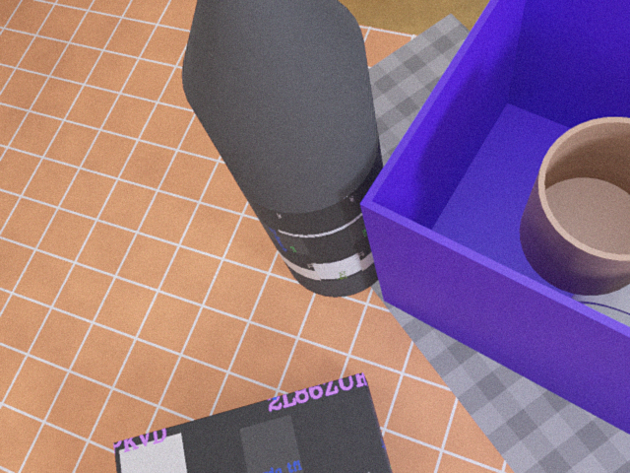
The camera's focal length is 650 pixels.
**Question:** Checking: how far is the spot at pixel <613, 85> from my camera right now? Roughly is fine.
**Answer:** 450 mm

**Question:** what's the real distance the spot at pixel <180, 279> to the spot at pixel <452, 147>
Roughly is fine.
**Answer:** 240 mm

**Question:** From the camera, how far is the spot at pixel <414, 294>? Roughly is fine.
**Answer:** 427 mm

